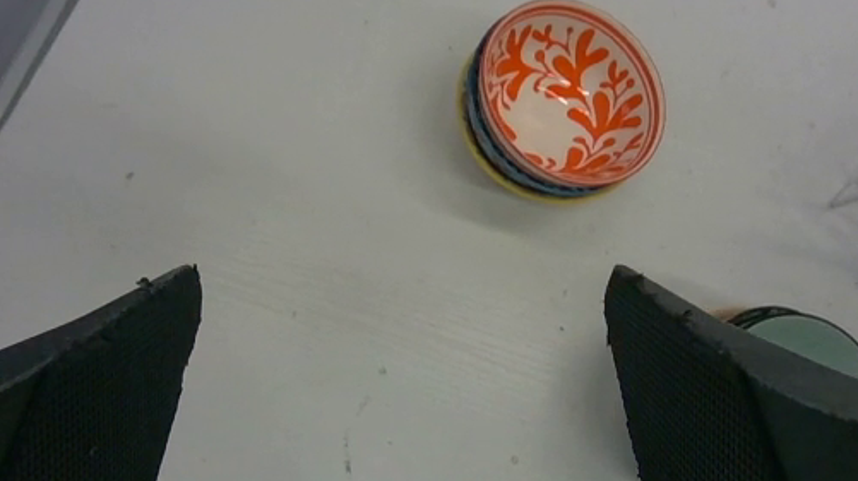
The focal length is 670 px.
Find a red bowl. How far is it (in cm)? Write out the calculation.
Pixel: (567, 98)
Endpoints: (461, 100), (663, 100)
Size in pixels = 663 − 461 = 202 px
Actual size ≈ 11.9 cm
Depth = focal length × actual size / size in pixels = 670 × 11.9 / 202 = 39.5 cm
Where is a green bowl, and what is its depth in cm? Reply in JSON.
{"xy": [807, 341], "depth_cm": 33.9}
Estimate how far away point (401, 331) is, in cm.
40.0
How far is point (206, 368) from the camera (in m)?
0.376
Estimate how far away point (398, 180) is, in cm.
42.8
